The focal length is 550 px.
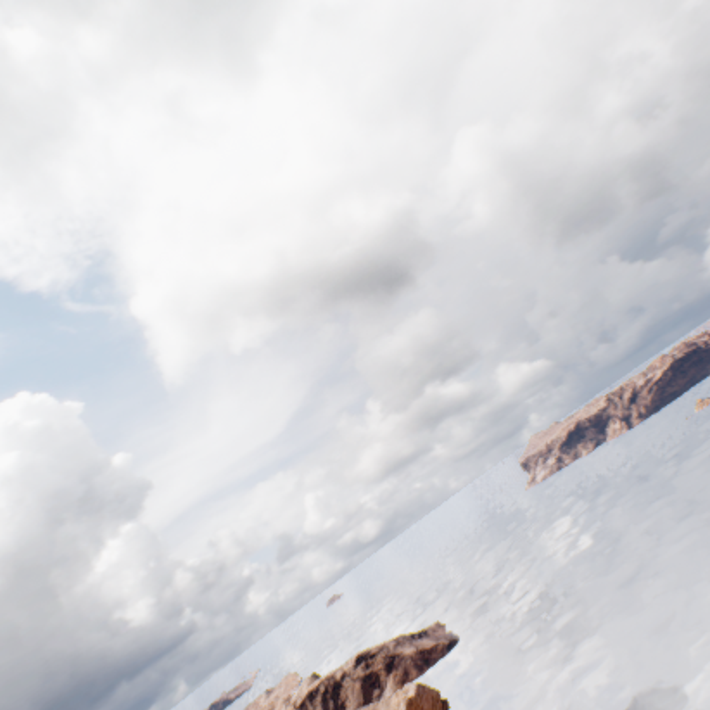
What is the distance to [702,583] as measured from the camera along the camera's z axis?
73.7 meters

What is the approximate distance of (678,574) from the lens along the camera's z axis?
264ft

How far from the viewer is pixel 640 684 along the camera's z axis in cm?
6196

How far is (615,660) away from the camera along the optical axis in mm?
69800

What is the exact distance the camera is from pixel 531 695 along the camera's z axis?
75483mm

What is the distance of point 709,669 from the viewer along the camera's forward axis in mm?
57006

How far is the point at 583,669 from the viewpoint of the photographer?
72968 mm
